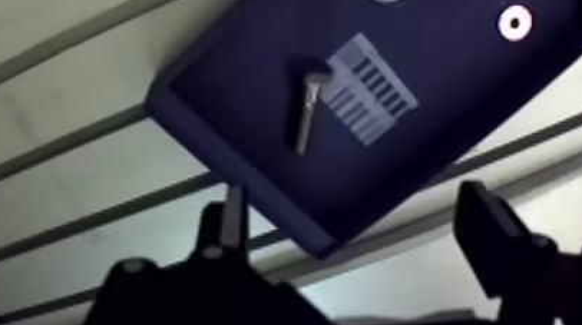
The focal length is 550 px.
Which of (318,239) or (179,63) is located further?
(318,239)

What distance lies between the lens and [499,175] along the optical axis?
12.29 inches

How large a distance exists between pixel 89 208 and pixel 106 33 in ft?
0.34

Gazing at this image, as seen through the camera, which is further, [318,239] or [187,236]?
[187,236]

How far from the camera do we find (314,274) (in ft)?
1.05

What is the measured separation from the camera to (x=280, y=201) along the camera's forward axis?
269 mm

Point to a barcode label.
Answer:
(374,99)

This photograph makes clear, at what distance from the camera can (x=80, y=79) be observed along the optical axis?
0.26 meters

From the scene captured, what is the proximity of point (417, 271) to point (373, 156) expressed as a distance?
0.09 meters

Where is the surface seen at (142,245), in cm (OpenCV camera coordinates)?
(-8.7, 4.9, 31.3)

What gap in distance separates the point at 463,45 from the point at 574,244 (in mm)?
166

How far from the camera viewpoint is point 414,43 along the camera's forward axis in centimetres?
26.0

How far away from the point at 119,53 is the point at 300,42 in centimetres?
8.7

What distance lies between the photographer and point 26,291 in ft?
1.06

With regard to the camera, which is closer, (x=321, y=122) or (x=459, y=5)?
(x=459, y=5)

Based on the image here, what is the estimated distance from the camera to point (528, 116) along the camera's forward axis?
0.959 ft

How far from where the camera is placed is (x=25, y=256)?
0.31 meters

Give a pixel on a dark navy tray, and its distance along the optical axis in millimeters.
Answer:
(459,70), 269 millimeters

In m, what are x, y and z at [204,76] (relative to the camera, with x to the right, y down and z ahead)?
(-0.041, -0.041, 0.257)

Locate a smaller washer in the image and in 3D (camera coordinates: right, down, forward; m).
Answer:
(513,19), at (0.114, -0.072, 0.257)
